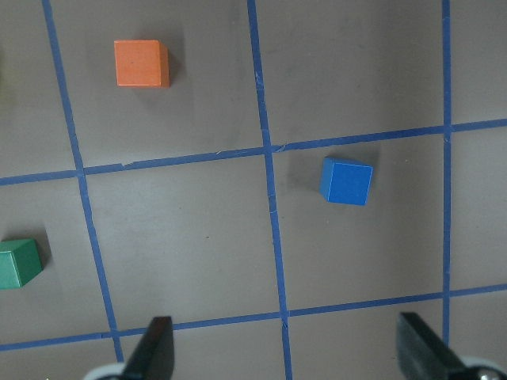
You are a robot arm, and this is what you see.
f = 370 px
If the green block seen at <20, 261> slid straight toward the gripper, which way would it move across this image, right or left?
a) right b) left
a
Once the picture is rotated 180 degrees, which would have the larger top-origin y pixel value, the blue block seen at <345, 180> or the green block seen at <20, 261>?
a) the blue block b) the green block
a
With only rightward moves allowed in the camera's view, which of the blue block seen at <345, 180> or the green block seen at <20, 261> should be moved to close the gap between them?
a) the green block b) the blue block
a
